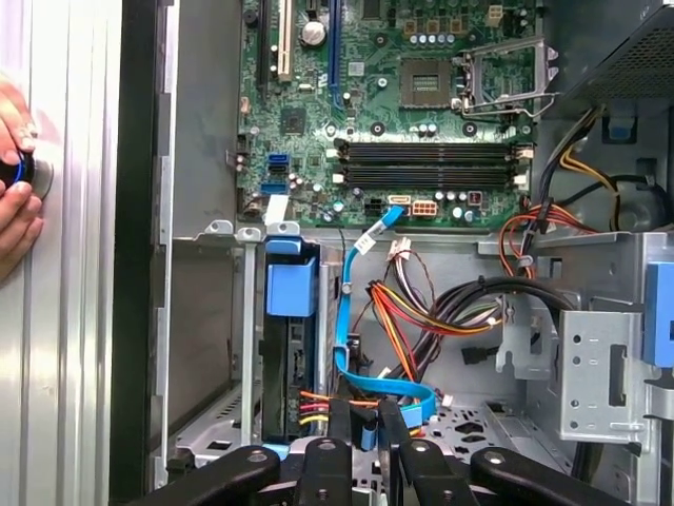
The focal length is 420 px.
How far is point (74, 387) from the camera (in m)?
0.40
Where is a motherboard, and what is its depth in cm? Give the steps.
Position in the image: (377, 105)
Edges: (240, 110), (533, 116)
Apparent size = sqrt((533 - 240)^2 + (116 - 110)^2) = 293 px
Physical size: about 23.9 cm
Distance from the camera = focal length * physical size / apparent size = 420 * 23.9 / 293 = 34.3 cm
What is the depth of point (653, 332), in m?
0.18
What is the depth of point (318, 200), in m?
0.35
